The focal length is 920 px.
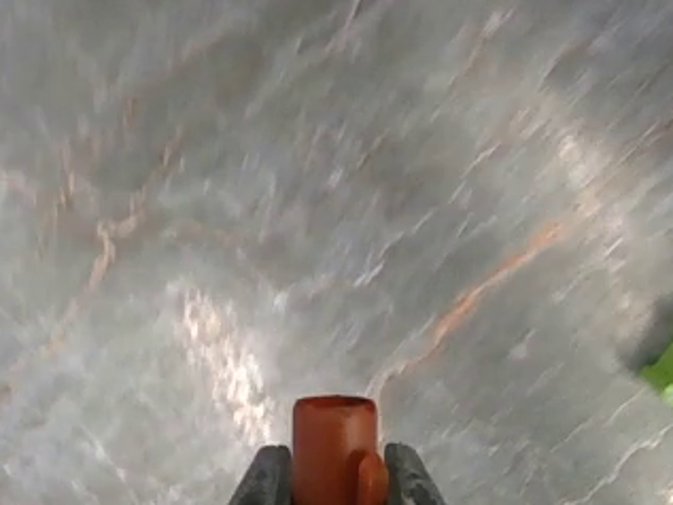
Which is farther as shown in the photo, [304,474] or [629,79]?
[629,79]

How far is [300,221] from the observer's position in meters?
0.271

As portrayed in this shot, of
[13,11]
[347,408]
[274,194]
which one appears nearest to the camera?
[347,408]

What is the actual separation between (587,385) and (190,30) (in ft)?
0.543

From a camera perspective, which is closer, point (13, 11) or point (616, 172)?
point (13, 11)

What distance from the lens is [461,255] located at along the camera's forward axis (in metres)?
0.282

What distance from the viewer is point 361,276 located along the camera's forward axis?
0.913 feet

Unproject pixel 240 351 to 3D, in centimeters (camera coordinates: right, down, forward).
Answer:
(-2.9, 3.0, 27.8)

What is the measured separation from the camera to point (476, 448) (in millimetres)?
298

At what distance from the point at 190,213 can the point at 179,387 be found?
54mm

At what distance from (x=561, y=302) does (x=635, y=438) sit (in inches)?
2.31

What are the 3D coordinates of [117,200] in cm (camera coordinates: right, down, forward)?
(-6.1, -1.4, 26.2)

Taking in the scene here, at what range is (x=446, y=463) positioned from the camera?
298 millimetres

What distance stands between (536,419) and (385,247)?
79mm

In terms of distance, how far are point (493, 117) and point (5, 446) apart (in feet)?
0.576

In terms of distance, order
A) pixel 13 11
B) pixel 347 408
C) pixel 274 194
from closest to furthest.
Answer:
pixel 347 408
pixel 13 11
pixel 274 194

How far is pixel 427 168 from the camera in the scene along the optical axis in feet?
0.897

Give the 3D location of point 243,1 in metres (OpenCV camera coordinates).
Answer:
(-0.025, -0.067, 0.255)

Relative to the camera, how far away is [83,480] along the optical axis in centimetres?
28.0

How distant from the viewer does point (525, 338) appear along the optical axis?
29.2 cm

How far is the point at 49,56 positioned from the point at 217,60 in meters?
0.044

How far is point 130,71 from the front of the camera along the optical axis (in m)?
0.255

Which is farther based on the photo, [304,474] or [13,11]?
[13,11]
